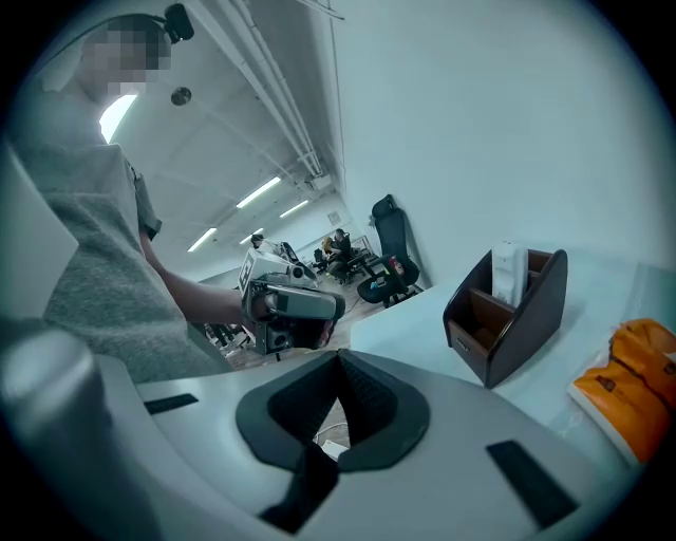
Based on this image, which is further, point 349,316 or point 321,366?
point 349,316

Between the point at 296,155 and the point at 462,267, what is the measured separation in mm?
4150

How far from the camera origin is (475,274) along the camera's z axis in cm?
18.6

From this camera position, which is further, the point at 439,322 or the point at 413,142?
the point at 413,142

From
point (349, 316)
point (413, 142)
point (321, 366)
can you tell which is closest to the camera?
point (321, 366)

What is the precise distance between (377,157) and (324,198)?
3844mm

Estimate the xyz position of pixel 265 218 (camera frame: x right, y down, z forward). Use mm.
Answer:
(-2360, -1833, 4710)

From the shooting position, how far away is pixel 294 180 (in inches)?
140.68

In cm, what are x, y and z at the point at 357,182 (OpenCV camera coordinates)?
(27.6, -142.4, 224.0)

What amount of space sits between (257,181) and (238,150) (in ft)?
3.64

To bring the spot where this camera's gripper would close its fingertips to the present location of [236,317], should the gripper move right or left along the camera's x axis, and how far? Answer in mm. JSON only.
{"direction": "left", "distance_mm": 172}

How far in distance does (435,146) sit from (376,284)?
3.828 feet

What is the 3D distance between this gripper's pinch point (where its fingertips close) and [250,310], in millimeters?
142

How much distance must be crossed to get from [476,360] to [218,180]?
4448mm

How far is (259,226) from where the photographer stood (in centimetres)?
476.4

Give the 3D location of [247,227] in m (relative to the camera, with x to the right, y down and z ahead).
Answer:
(-3.040, -1.583, 4.782)

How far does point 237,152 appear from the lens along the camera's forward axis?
2.39 metres

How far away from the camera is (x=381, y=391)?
0.07m

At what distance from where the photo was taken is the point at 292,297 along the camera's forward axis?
0.526 ft

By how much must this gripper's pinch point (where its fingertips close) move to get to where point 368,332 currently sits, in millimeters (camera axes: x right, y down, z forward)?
(76, 84, 265)

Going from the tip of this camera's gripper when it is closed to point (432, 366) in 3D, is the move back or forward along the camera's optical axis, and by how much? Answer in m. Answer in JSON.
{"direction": "forward", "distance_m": 0.100}

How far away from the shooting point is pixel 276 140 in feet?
8.37

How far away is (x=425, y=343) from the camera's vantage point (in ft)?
0.83

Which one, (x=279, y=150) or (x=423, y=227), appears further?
(x=279, y=150)

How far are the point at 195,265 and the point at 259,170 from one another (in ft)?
9.95

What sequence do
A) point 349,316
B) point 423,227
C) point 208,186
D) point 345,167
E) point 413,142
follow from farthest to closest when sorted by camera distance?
1. point 208,186
2. point 345,167
3. point 349,316
4. point 423,227
5. point 413,142

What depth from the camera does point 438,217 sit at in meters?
0.78
